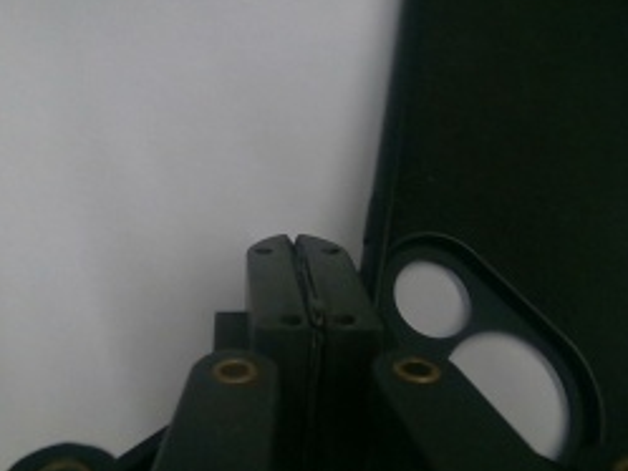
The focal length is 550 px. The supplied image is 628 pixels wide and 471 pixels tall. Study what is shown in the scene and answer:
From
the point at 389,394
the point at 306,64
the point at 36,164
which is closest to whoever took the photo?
the point at 389,394

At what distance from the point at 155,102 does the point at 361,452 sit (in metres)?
0.088

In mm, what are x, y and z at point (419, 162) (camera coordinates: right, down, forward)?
(24, -17, 133)

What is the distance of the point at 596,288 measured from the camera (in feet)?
0.434

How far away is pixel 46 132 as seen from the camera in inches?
4.52

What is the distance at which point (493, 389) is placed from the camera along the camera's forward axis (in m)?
0.120

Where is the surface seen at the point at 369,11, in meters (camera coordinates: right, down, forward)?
(0.014, -0.059, 0.148)

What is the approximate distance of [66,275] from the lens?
0.346 feet

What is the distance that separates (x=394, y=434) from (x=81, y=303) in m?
0.070

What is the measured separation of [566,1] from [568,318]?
9.4 cm

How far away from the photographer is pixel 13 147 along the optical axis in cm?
11.2

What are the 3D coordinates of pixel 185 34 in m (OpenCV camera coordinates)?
(-0.032, -0.049, 0.132)

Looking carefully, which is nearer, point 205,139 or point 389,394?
point 389,394

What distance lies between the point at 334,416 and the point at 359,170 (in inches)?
2.67

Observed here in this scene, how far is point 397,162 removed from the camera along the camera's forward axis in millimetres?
132

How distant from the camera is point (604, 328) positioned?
5.09 inches

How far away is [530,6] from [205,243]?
116mm

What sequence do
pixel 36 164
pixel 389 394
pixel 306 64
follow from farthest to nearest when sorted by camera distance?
pixel 306 64, pixel 36 164, pixel 389 394

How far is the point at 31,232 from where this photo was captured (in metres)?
0.107

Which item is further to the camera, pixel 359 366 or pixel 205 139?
pixel 205 139

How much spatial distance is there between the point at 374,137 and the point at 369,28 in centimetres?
3.2

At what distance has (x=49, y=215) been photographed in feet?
0.357

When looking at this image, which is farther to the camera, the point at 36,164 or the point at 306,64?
the point at 306,64
